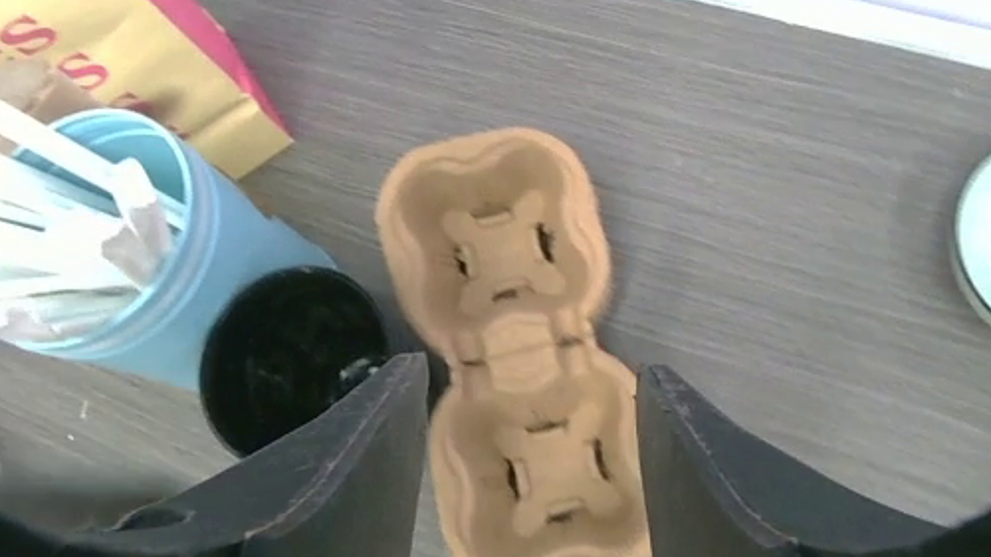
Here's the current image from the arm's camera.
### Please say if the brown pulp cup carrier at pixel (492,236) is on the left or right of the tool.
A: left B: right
A

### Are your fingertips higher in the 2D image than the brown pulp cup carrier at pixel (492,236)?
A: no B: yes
A

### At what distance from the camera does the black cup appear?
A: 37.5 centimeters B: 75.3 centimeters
A

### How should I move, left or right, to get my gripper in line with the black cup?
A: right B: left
B

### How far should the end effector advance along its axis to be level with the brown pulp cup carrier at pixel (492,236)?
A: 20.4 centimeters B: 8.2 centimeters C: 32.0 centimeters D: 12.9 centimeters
A

